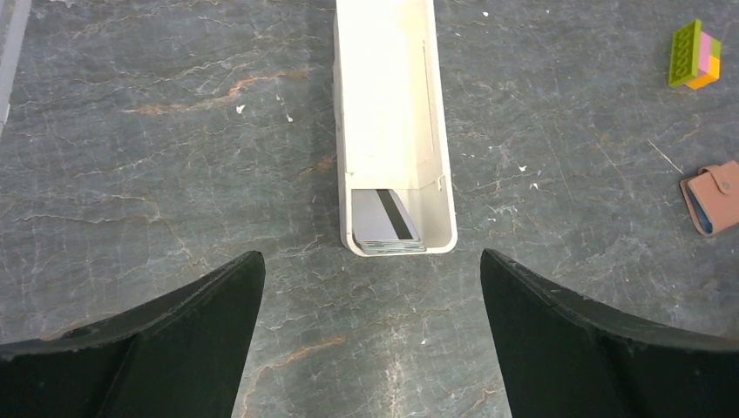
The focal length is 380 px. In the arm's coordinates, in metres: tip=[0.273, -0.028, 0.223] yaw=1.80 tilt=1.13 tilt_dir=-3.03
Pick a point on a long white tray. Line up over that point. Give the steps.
Long white tray: at (389, 106)
Where the gripper would land: (316, 283)
Gap right in the image: about 0.071 m
Gap up in the image: about 0.186 m
Image right, in the arm's axes = (cos(yaw), sin(yaw)) = (cos(1.80), sin(1.80)) = (-0.227, 0.974)
Image up, in the arm's axes = (-sin(yaw), cos(yaw)) = (-0.974, -0.227)
Move = gap right * image right + gap up * image up = 0.071 * (-0.227, 0.974) + 0.186 * (-0.974, -0.227) = (-0.197, 0.027) m
Target = tip + move = (0.273, -0.028) + (-0.197, 0.027) = (0.076, -0.001) m
Length of the move = sqrt((-0.197)^2 + 0.027^2) = 0.199 m
Lined up before moving (within 0.02 m)? 0.199 >= 0.02, so no
